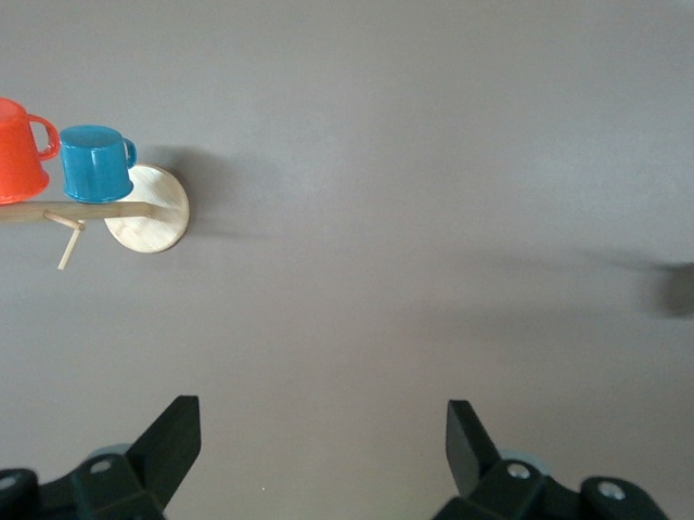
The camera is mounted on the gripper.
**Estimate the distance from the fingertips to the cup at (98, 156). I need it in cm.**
Estimated at 44.4 centimeters.

